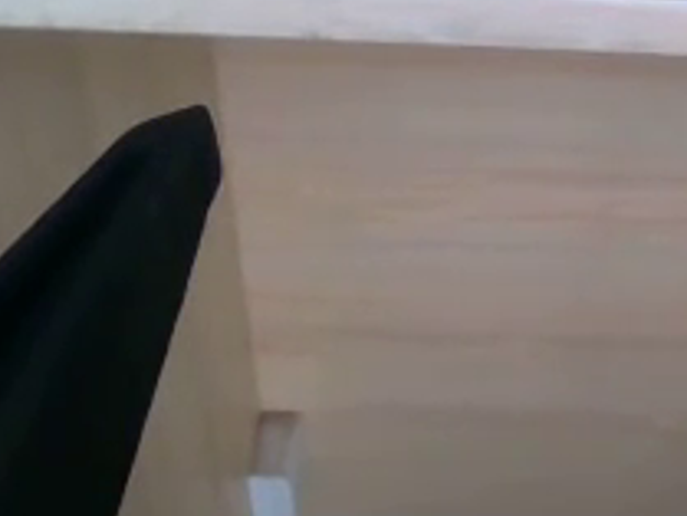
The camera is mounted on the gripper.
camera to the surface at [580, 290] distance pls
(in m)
0.951 m

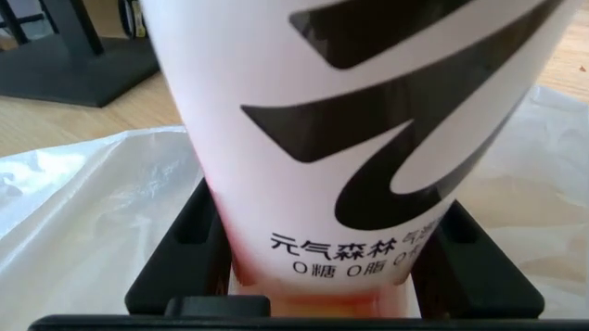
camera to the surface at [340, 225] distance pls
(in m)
0.060 m

